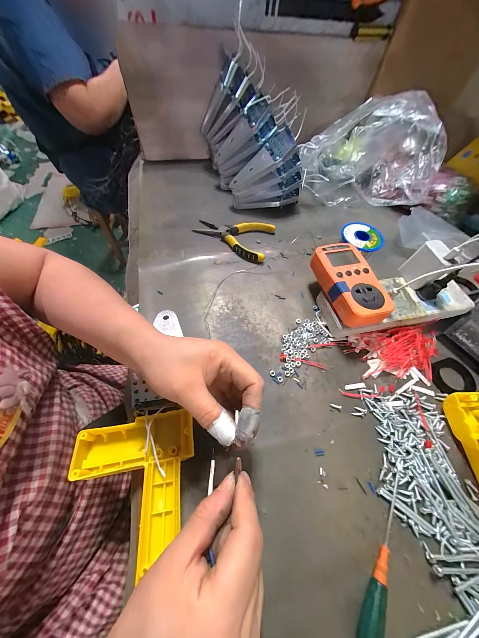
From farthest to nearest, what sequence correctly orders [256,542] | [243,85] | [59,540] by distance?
[243,85]
[59,540]
[256,542]

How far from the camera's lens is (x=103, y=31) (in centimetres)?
41.9

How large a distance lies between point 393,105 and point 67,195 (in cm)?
199.4

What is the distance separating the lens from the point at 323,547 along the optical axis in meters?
0.210

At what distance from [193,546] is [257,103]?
60.0cm

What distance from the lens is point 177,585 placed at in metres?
0.118

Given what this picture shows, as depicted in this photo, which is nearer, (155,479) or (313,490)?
(155,479)

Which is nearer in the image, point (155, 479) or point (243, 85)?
point (155, 479)

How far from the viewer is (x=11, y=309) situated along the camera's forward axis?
7.67 inches

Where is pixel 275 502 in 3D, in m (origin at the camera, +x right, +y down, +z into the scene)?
(0.036, 0.186, 0.222)

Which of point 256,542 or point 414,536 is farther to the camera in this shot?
point 414,536

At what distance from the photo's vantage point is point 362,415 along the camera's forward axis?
27.0cm

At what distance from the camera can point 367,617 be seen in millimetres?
182

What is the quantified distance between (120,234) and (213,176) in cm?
124.3

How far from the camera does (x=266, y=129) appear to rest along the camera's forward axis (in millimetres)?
425

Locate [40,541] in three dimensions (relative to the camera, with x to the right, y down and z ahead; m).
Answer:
(-0.186, 0.208, 0.204)

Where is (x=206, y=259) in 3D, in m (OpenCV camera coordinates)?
(-0.056, -0.103, 0.377)

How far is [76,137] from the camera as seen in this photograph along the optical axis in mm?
703

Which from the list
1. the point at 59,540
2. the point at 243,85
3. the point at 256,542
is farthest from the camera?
the point at 243,85

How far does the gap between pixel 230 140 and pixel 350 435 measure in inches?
21.70

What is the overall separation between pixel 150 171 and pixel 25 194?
176.7cm

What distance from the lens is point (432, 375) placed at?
30.0 centimetres

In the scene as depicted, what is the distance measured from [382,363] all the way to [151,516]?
31.3 centimetres
